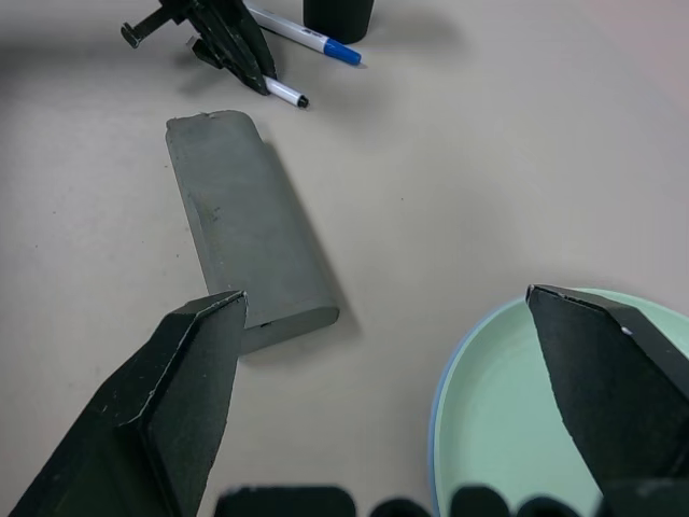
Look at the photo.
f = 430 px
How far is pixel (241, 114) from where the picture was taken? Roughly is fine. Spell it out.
twenty-seven centimetres
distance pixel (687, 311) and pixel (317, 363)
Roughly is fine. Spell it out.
twenty-three centimetres
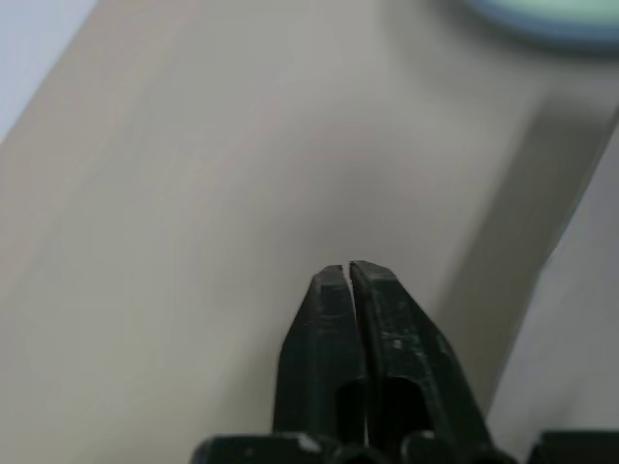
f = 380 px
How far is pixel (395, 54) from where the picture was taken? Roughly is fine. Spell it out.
eighteen centimetres
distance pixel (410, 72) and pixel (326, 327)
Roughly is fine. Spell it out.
fifteen centimetres
